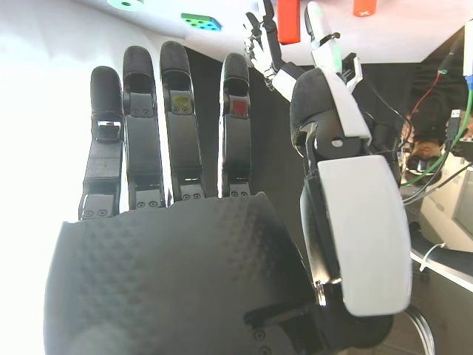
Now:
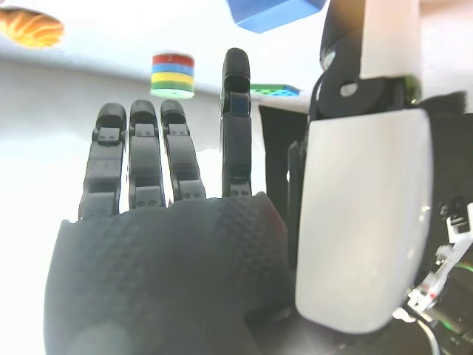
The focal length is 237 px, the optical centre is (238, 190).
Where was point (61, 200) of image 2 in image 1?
[7, 106]
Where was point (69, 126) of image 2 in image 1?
[8, 27]
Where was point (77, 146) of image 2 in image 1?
[17, 50]
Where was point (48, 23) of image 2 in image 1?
out of view
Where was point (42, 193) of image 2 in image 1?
out of view
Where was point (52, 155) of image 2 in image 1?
out of view
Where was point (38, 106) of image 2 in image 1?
out of view
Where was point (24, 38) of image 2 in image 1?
out of view
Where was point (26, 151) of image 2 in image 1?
out of view
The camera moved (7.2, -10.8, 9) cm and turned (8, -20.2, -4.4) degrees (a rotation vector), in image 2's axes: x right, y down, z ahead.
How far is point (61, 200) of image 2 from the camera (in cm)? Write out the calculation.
In image 1: (7, 106)
Lens distortion: too large to triangulate
Depth: about 34.9 cm
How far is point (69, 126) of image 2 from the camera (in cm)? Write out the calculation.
In image 1: (8, 27)
Lens distortion: too large to triangulate
Depth: about 34.6 cm
